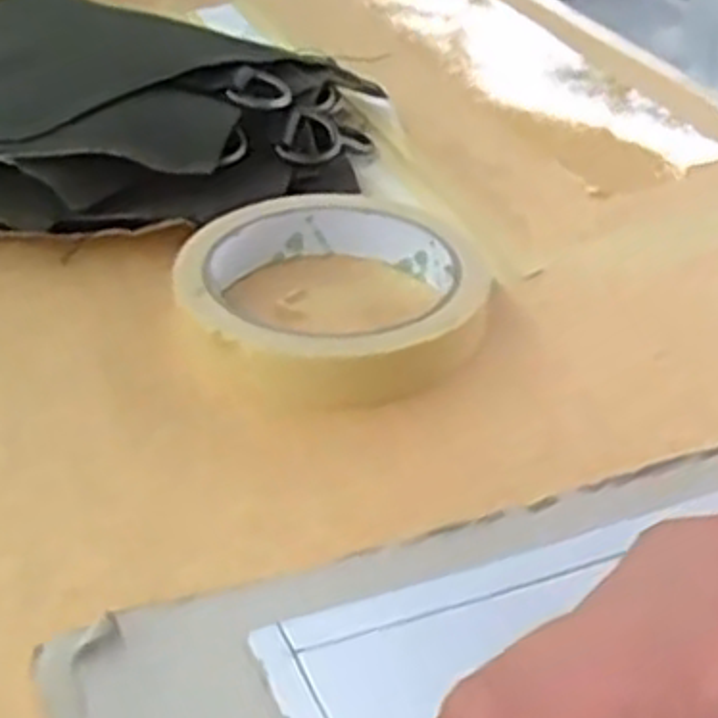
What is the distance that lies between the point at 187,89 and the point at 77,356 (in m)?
0.119

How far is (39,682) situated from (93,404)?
0.109 meters

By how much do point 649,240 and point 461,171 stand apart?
85 millimetres

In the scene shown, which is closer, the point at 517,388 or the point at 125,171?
the point at 517,388

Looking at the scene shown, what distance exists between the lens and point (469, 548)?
0.290 meters

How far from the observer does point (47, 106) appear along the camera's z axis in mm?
413

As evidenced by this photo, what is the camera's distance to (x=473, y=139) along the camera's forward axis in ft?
1.609

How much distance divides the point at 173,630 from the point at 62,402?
0.105 metres

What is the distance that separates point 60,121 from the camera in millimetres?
405

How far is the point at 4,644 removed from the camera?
26.1 centimetres

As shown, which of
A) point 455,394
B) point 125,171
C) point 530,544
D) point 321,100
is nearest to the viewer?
point 530,544

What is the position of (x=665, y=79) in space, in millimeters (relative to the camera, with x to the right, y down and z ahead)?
(139, -127, 543)

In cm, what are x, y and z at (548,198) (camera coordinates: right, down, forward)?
(7.2, -6.1, 45.2)

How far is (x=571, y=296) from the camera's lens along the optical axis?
0.389m

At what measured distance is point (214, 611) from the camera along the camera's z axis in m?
0.268

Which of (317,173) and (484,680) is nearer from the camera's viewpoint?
(484,680)

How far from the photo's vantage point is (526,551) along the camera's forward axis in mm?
287

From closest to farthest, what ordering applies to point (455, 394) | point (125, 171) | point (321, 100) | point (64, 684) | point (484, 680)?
point (484, 680), point (64, 684), point (455, 394), point (125, 171), point (321, 100)

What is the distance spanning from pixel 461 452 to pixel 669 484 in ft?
0.179

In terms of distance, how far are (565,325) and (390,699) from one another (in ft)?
0.522

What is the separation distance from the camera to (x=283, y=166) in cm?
42.4

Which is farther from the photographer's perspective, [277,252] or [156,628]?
[277,252]

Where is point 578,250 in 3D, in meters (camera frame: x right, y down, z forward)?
(0.078, -0.038, 0.420)
